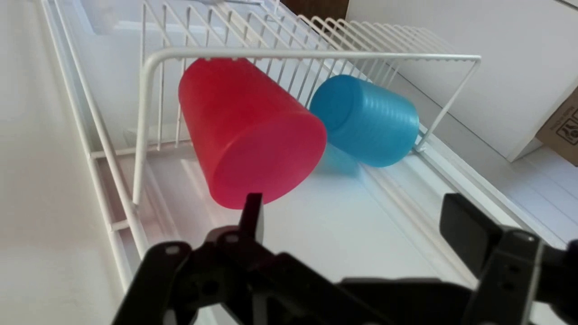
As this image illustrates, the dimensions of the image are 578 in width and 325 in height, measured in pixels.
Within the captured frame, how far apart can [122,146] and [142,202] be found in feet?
0.215

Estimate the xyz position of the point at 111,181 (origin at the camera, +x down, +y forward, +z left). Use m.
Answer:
(0.014, 0.264, 0.144)

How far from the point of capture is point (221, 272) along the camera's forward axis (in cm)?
11.2

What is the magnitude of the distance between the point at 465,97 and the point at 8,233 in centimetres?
98.2

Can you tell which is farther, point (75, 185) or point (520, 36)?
point (520, 36)

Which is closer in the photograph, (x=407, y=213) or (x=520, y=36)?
(x=407, y=213)

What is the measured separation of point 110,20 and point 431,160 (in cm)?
45.4

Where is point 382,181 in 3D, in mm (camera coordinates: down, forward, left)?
(18, 338, -93)

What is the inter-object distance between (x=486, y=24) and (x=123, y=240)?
3.029ft

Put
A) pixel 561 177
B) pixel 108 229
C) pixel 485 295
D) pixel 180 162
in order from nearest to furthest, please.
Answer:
pixel 485 295
pixel 108 229
pixel 180 162
pixel 561 177

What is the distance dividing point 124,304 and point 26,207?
0.206m

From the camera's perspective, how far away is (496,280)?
86mm

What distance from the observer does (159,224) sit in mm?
251

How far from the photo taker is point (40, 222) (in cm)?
22.8

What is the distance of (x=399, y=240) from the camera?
0.954 feet

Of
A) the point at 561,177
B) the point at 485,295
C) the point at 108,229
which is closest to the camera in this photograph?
the point at 485,295

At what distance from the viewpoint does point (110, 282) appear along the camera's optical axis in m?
0.210

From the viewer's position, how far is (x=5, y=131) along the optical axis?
0.276 meters

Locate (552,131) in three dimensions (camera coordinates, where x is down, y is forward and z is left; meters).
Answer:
(-0.074, 0.730, -0.575)

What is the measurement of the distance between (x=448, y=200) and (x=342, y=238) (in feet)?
0.449

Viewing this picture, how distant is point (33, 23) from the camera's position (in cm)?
39.7

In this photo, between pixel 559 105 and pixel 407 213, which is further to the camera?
pixel 559 105

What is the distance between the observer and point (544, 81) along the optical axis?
73.2 centimetres
